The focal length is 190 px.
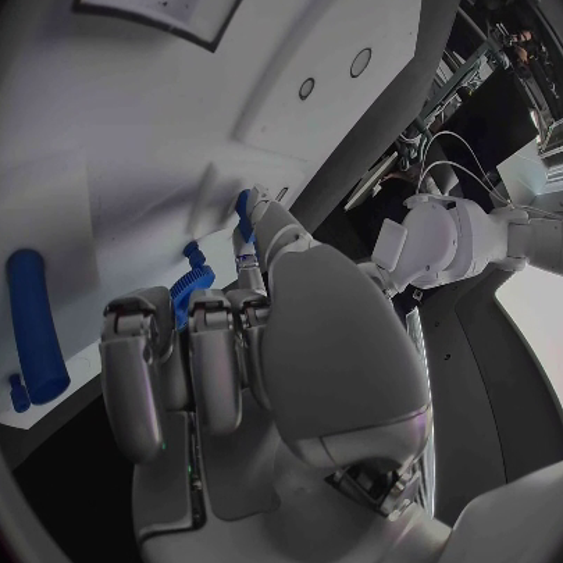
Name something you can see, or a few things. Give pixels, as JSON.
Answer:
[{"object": "long blue cylinder", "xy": [35, 323]}]

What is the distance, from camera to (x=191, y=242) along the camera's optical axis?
141 millimetres

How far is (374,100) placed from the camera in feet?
0.51

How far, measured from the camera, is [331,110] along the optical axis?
12.2 cm

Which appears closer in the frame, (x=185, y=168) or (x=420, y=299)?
(x=185, y=168)

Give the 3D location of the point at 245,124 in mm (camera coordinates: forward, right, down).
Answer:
(84, -20, -66)

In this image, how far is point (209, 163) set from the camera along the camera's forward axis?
0.301ft

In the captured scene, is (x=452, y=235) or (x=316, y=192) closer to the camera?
(x=452, y=235)

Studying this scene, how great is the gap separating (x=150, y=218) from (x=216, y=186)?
0.04 metres

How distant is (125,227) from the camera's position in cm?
7.4

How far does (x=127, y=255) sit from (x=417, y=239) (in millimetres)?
271

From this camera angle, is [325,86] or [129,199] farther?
[325,86]

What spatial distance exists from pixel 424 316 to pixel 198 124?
11.219ft

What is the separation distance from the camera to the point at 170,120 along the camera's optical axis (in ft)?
0.18

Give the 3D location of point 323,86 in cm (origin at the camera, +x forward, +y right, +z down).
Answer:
(9.1, 2.5, -9.9)

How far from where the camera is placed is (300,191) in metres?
0.24

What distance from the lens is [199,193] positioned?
0.342 ft

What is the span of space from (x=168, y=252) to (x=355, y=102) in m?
0.19
